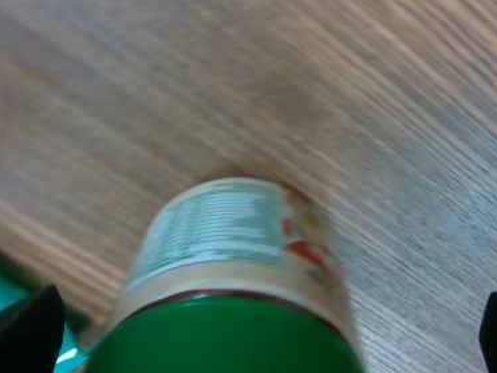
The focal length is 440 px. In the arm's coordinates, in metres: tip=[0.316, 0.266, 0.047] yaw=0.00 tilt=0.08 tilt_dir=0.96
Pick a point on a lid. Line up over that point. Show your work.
Lid: at (227, 346)
Going straight down, the gripper lands at: (271, 312)
Error right in the picture ≈ -0.009 m
Error up in the picture ≈ 0.005 m, ignoring height (the point only appears below the landing spot because of the viewpoint)
Picture right, in the arm's axes = (cos(yaw), sin(yaw)) = (cos(0.00), sin(0.00)) = (1.000, 0.000)
Picture up, in the arm's axes = (-sin(yaw), cos(yaw)) = (0.000, 1.000)
Move = error right × picture right + error up × picture up = -0.009 × (1.000, 0.000) + 0.005 × (0.000, 1.000) = (-0.009, 0.005) m
New position = tip + move = (0.316, 0.266) + (-0.009, 0.005) = (0.307, 0.271) m
Distance to move = √((-0.009)² + 0.005²) = 0.010 m
Lined up before the move (within 0.02 m)? 0.010 < 0.02, so yes
